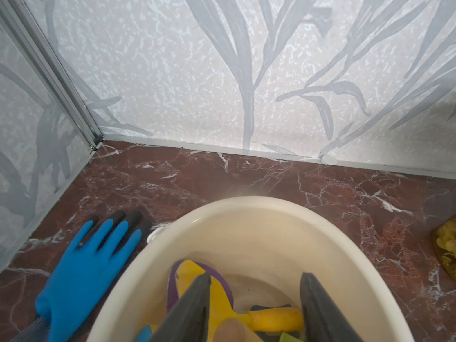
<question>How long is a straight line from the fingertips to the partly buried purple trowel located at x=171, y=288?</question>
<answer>~115 millimeters</answer>
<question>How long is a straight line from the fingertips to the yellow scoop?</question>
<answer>~164 millimeters</answer>
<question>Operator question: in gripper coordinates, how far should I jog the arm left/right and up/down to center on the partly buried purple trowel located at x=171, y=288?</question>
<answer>left: 73 millimeters, down: 75 millimeters</answer>
